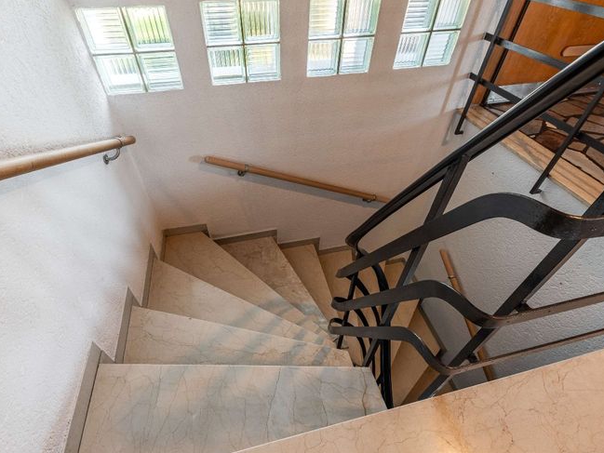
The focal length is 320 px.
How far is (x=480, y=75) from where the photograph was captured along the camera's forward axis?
6.76 feet

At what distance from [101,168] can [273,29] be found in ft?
3.67

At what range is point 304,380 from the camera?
1298 millimetres

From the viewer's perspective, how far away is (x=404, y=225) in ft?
10.6

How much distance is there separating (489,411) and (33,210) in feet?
4.51

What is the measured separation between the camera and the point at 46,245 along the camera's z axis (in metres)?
0.96

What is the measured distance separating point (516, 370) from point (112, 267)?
2411 millimetres

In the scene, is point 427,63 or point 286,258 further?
point 286,258

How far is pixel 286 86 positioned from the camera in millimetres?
1866

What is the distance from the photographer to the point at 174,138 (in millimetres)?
1924

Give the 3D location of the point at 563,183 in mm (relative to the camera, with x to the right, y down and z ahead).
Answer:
(1314, -227, 1682)

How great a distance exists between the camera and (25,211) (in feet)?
2.85

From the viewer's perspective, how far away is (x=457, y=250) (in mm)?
2632

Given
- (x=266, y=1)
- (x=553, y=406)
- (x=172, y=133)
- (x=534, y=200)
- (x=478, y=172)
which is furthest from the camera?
(x=478, y=172)

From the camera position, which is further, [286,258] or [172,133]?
[286,258]

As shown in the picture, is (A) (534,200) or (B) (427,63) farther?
(B) (427,63)

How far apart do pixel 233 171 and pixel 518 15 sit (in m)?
1.98

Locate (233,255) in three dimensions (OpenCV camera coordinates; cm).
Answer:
(-57, 22, 264)

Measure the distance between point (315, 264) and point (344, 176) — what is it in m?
0.87

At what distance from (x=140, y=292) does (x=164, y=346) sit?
0.41 meters

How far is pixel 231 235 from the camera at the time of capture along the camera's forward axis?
105 inches

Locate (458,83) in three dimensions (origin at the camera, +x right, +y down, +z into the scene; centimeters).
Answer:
(104, -97, 216)

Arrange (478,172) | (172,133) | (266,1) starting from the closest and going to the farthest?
(266,1) → (172,133) → (478,172)
